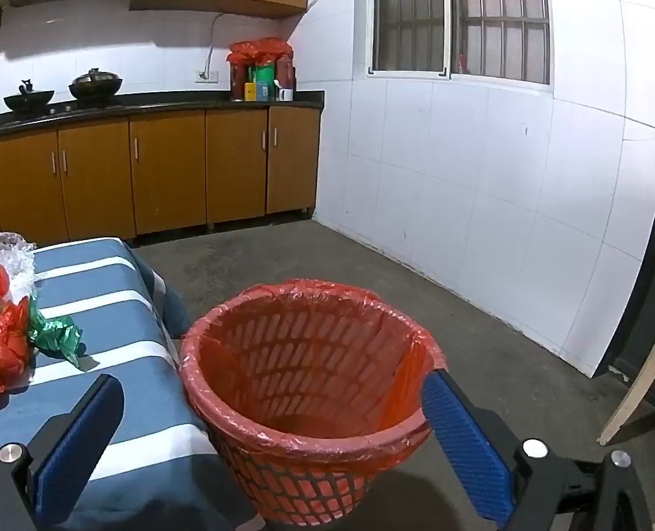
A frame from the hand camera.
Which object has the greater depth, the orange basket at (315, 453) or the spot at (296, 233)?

the spot at (296, 233)

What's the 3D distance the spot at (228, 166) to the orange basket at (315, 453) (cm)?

185.6 centimeters

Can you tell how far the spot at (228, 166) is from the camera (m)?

1.879 meters

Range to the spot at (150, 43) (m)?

1.751 meters

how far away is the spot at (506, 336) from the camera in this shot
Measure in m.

1.295 meters

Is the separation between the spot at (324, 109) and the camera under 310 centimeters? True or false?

true

